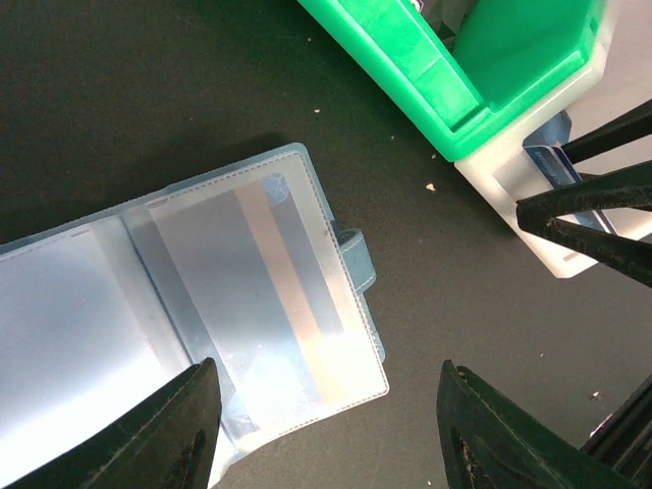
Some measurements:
- Is distance camera to the green bin at (408,52) smaller than 6.3 cm?
= No.
- How far do you reckon the point at (416,450) is from the green bin at (408,52) in centimeters? No need to be exact. Digits only.
= 19
- For my depth test, please say which of the point at (502,443) and the point at (317,302) is the farther object.
= point at (317,302)
- Quick one: the point at (77,284) nearer the lens than the point at (416,450)?
= Yes.
- So how far away from us is the point at (582,193) in this picture in centimeters? No need to be exact. Digits only.
= 17
